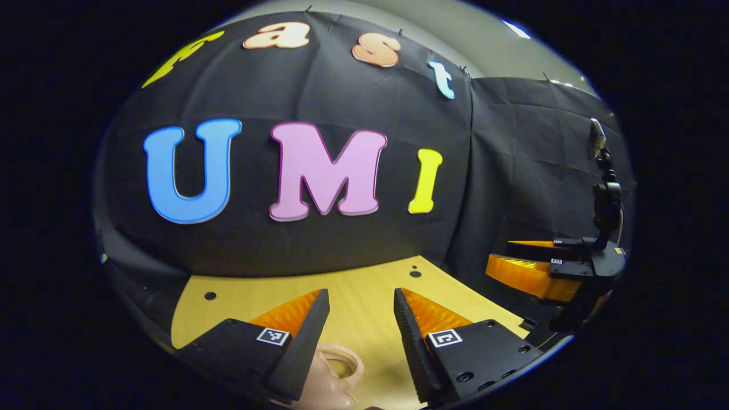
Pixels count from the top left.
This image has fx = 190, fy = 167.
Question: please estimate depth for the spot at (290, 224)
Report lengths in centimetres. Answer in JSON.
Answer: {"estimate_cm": 55.5}

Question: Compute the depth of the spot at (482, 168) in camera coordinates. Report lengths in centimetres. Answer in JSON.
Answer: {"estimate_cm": 77.0}

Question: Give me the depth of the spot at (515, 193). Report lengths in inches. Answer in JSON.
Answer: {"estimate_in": 25.7}

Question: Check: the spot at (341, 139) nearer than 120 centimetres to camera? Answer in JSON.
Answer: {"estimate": true}

